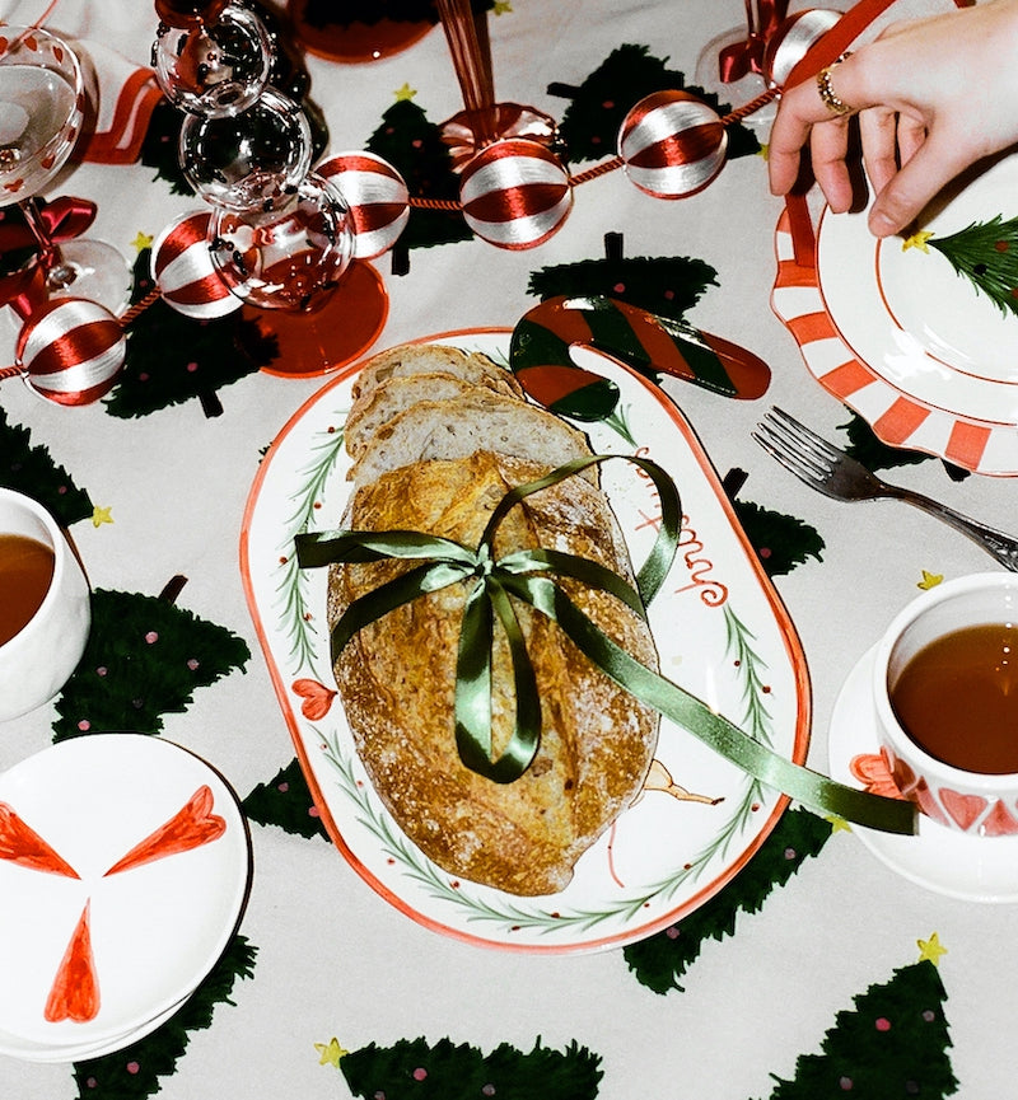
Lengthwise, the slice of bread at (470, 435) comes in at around 10.1 centimetres.
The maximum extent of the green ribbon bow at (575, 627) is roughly 29.4 centimetres.
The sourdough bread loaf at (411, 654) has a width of 12.8 centimetres.
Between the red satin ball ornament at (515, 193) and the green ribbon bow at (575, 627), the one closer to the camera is the green ribbon bow.
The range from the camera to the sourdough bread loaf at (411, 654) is 85.3 centimetres.
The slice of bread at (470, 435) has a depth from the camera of 90.6 centimetres.
